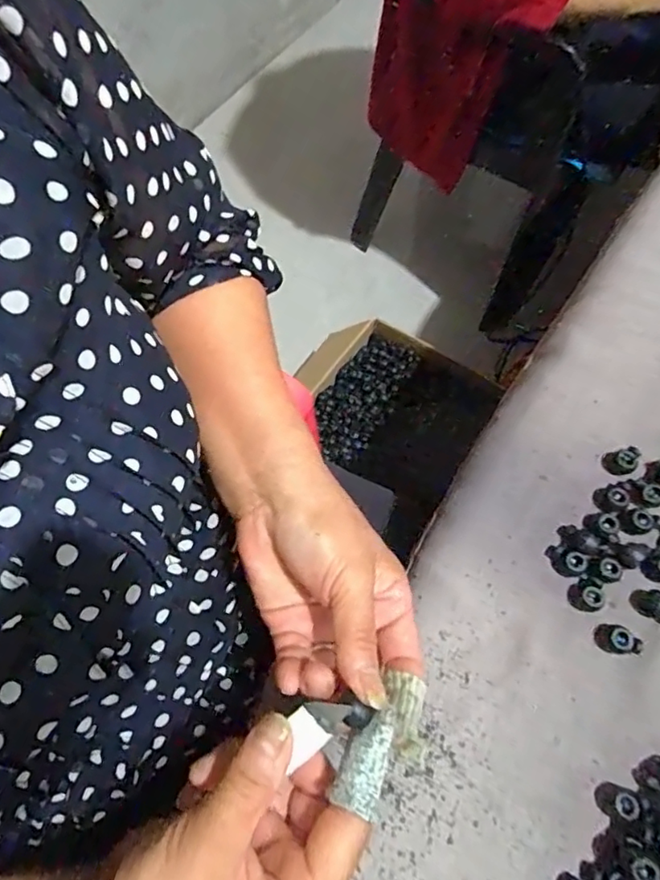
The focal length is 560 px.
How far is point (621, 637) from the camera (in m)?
0.313
